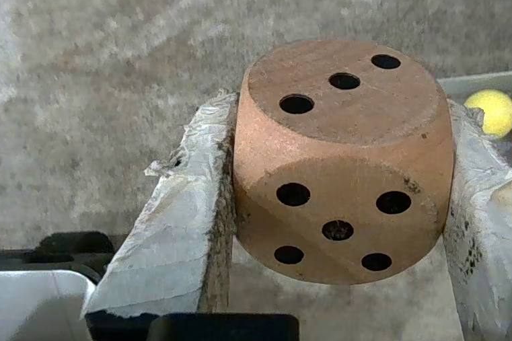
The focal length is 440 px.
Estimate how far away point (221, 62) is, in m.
0.637
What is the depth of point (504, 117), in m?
0.534
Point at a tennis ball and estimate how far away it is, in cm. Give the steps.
Location: (491, 100)
Endpoints: (479, 91), (509, 131)
Span in pixels = √((509 − 479)² + (131 − 91)²) = 50 px
Real span ≈ 6.1 cm
Depth = focal length × real span ÷ span in pixels = 440 × 6.1 ÷ 50 = 53.7 cm
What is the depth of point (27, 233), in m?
0.643
